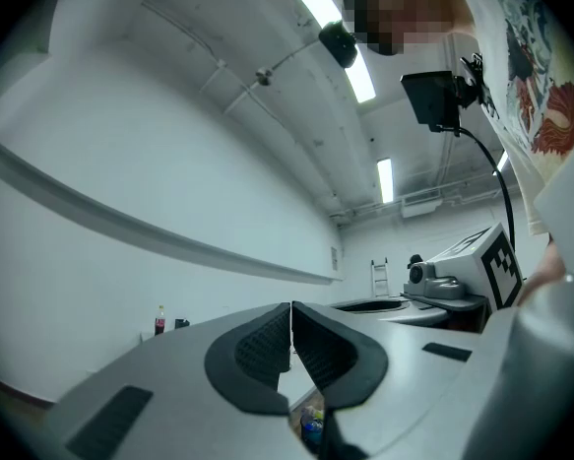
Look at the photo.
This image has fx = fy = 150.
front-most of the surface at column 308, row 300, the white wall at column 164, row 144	The white wall at column 164, row 144
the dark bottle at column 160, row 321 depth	65 centimetres
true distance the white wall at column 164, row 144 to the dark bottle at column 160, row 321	131 centimetres
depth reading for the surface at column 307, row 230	260 centimetres
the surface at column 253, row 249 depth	151 centimetres
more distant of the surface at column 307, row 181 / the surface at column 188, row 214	The surface at column 307, row 181
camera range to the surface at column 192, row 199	108 centimetres
